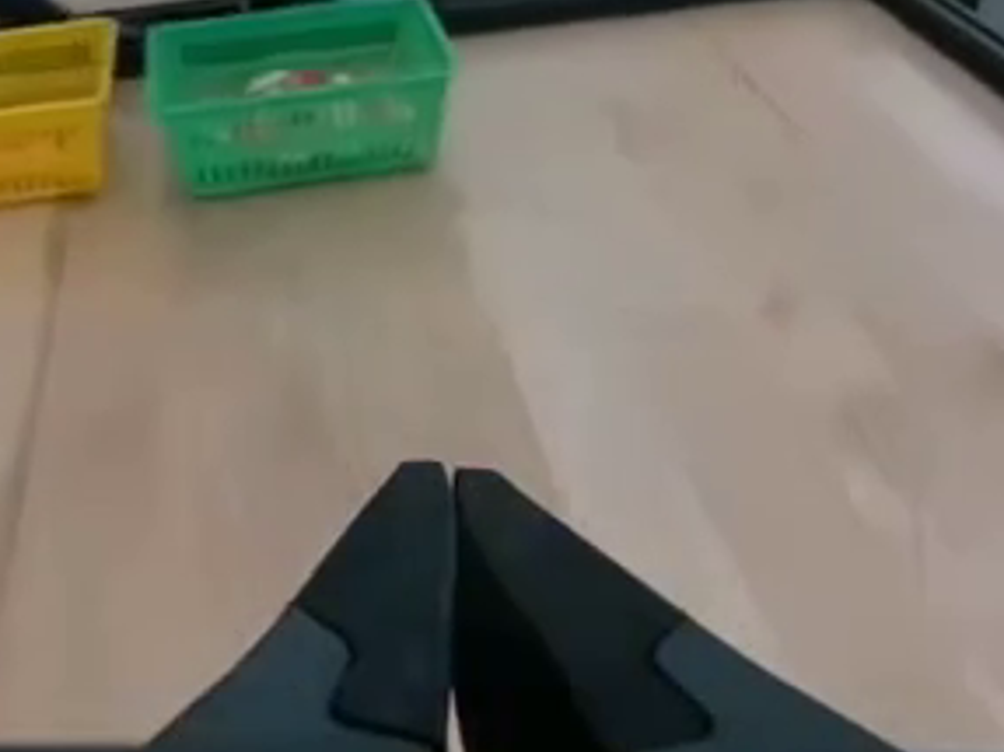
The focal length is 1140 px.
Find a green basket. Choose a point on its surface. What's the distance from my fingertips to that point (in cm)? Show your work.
Where the fingertips would meet: pixel (464, 509), depth ~ 10.9 cm
Green basket: pixel (295, 92), depth ~ 53.8 cm
Forward = object depth - fingertip depth = 53.8 - 10.9 = 42.9 cm
Right of the fingertips ~ -3.8 cm
Down from the fingertips ~ -12.4 cm
Straight-line distance = sqrt(forward**2 + right**2 + down**2) = sqrt(42.9**2 + (-3.8)**2 + (-12.4)**2) = 44.8 cm
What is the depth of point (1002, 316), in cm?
44.6
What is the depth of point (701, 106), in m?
0.614
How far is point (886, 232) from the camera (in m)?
0.501
